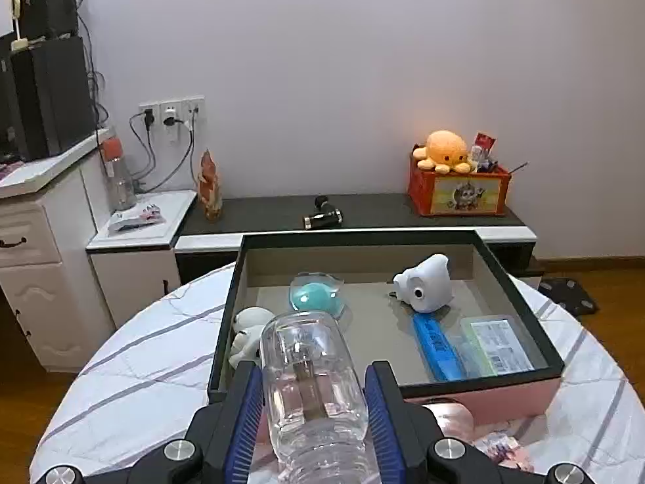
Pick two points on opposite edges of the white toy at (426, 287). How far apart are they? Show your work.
True span ≈ 5.0 cm
Opposite edges: (417, 266), (437, 310)
Span in pixels = sqrt((437 - 417)^2 + (310 - 266)^2) = 48 px
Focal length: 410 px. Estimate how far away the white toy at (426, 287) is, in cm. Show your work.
Distance = focal length * true span / span in pixels = 410 * 5.0 / 48 = 42.7 cm
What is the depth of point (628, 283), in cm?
163.8
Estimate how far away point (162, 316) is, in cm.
43.2
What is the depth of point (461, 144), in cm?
123.1
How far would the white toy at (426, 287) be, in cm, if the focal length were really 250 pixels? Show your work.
Distance = focal length * true span / span in pixels = 250 * 5.0 / 48 = 26.0 cm
